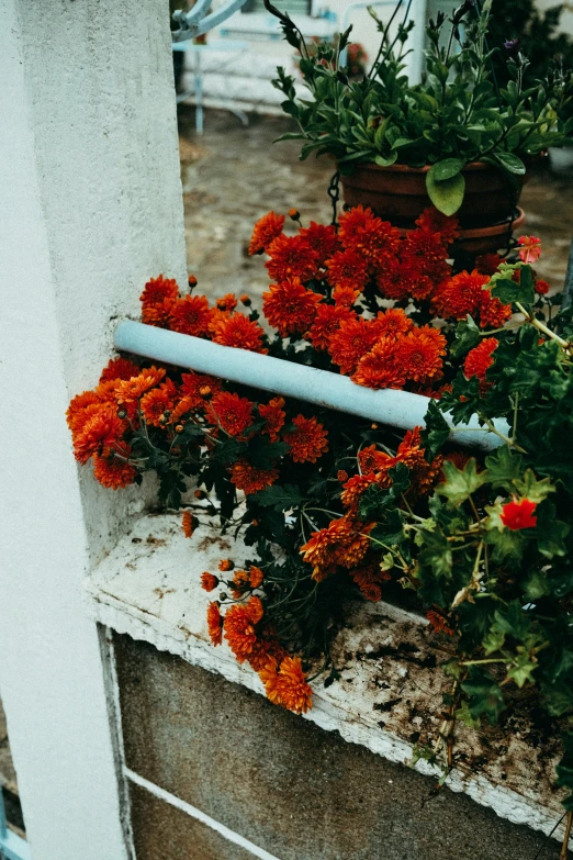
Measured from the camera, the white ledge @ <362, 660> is 1.307 meters away.
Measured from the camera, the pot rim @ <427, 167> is 1.426 meters away.
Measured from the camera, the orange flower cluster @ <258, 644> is 1.272 meters away.
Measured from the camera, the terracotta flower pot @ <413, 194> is 1.451 meters away.
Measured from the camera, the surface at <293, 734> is 1.340 meters away.
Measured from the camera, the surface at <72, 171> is 1.301 meters away.
